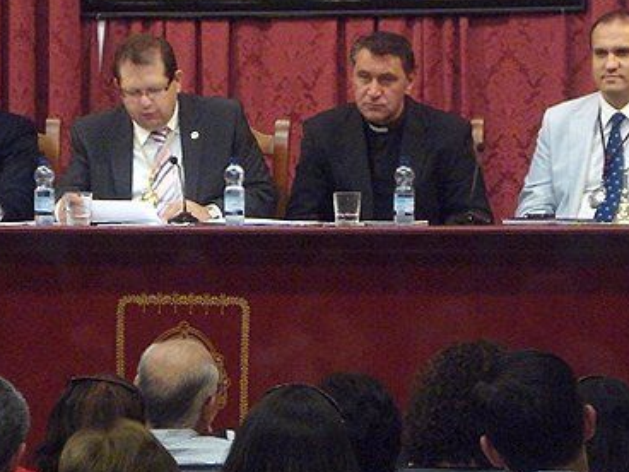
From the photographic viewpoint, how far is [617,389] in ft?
22.5

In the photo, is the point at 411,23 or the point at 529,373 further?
the point at 411,23

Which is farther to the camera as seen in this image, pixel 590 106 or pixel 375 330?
pixel 590 106

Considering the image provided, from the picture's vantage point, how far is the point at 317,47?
14784 mm

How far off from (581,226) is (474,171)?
8.22ft

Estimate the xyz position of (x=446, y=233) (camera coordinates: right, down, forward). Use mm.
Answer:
(390, -8, 10307)

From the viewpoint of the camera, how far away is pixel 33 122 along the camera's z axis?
1373 cm

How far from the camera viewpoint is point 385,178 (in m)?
13.0

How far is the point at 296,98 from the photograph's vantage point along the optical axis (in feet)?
48.8

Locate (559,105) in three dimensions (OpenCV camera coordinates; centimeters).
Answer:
(94, -50, 1342)

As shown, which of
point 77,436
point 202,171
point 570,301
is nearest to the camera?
point 77,436

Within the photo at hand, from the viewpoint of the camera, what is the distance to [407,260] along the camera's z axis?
10440mm

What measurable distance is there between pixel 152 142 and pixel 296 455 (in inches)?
286

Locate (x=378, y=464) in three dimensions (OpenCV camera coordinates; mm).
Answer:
(119, 424, 6501)

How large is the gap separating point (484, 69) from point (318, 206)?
1973 millimetres

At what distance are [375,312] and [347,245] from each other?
215 millimetres

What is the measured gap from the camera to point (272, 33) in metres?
14.8

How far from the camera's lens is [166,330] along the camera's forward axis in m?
10.5

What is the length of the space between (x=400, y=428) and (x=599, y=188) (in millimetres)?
5652

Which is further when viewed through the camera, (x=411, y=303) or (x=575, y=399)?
(x=411, y=303)

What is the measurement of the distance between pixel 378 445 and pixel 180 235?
13.1ft

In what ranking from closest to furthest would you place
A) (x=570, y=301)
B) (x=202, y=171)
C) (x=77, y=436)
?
(x=77, y=436) → (x=570, y=301) → (x=202, y=171)

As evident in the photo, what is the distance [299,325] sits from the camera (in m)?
10.5
